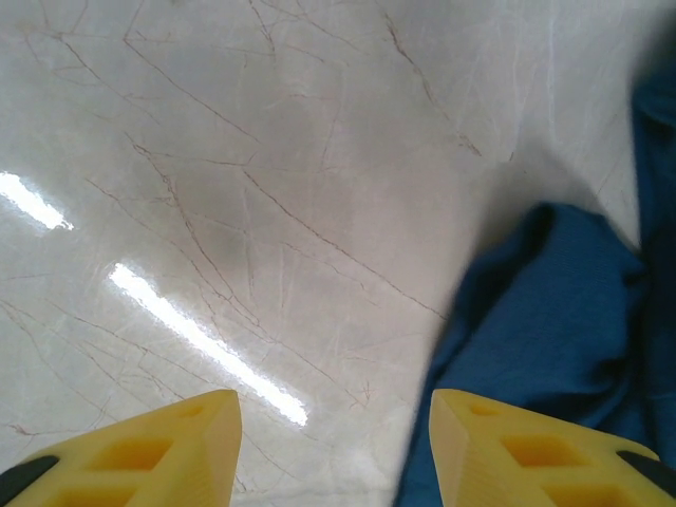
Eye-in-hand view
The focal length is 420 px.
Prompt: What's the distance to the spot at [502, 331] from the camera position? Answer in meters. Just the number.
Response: 0.141

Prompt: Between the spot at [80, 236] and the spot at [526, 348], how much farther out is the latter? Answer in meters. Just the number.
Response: 0.034

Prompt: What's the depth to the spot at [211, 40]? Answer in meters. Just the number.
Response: 0.098

